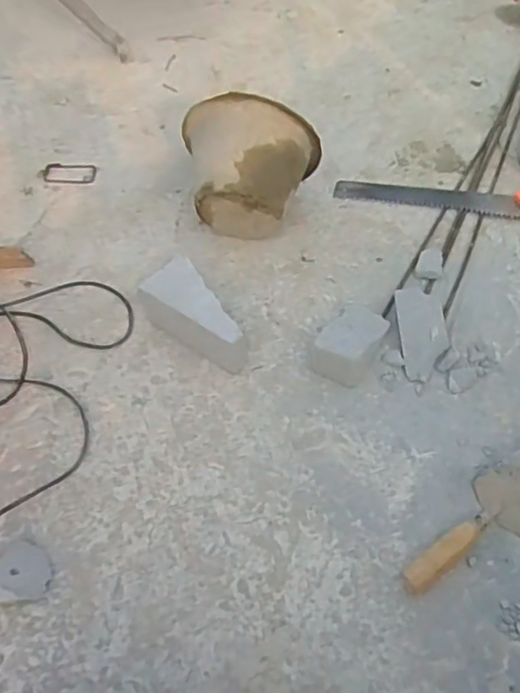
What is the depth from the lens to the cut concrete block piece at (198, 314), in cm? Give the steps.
Edges: (159, 269), (237, 373)
True span across the line of sight ≈ 20.7 cm
Apparent span = √((237 - 159)² + (373 - 269)²) = 130 px
Focal length ≈ 610 px
Distance from the camera = focal length × true span / apparent span = 610 × 20.7 / 130 = 97.1 cm
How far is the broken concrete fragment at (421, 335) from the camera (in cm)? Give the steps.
Edges: (409, 287), (425, 381)
True span across the line of sight ≈ 15.6 cm
Apparent span = √((425 - 409)² + (381 - 287)²) = 95 px
Distance from the camera = focal length × true span / apparent span = 610 × 15.6 / 95 = 100.2 cm
